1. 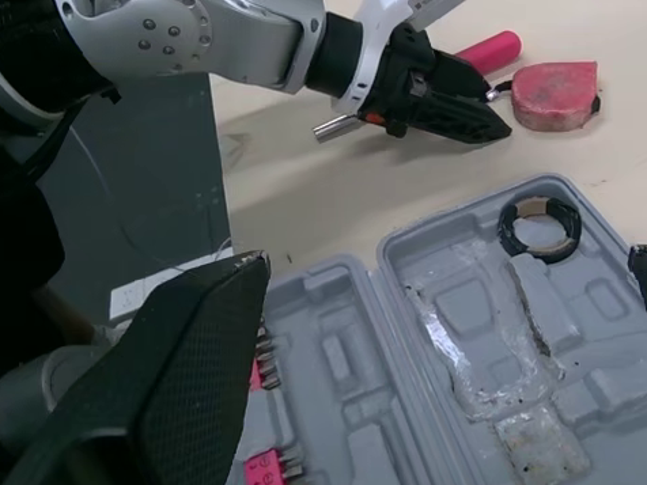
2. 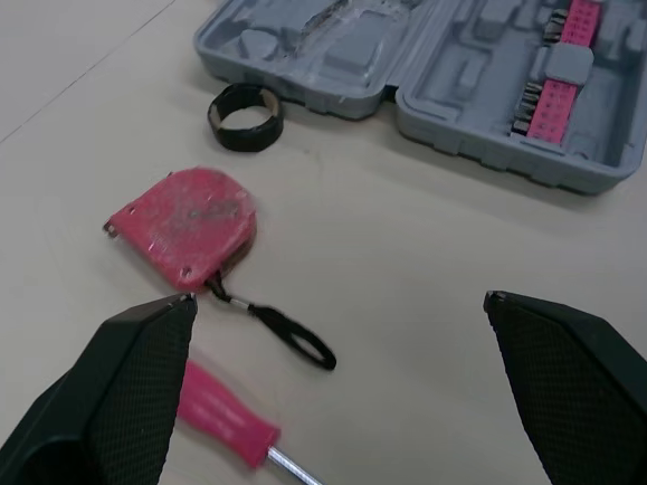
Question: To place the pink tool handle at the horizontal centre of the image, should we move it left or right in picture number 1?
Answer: Left

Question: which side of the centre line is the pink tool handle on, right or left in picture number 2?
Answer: Left

